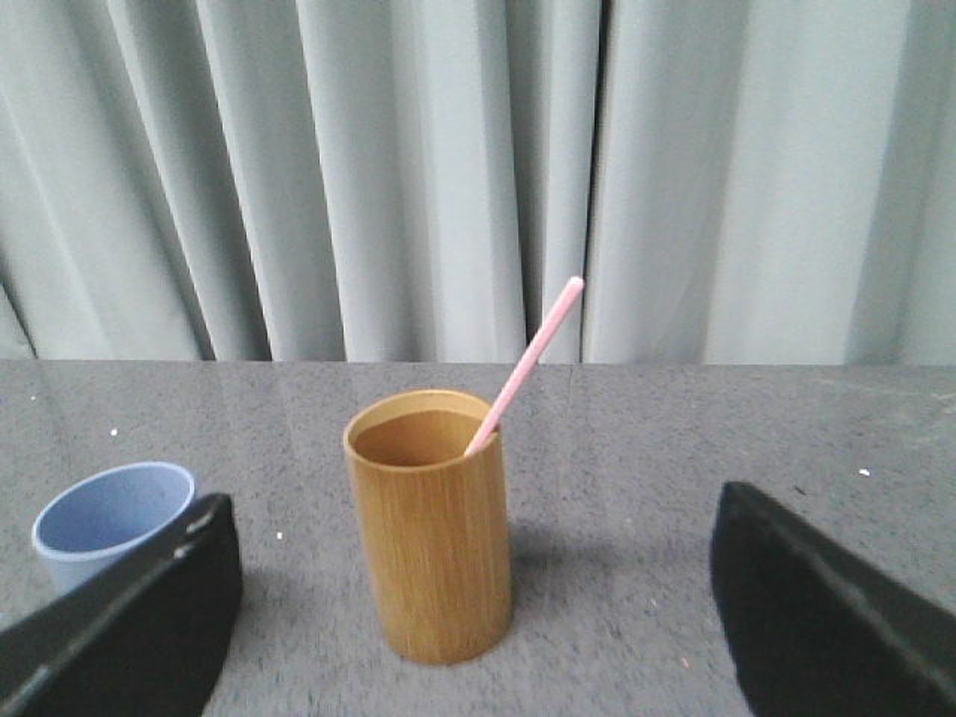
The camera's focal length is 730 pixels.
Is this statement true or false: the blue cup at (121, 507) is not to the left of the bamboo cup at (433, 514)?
false
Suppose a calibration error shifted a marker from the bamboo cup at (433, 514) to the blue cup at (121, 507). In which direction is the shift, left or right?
left
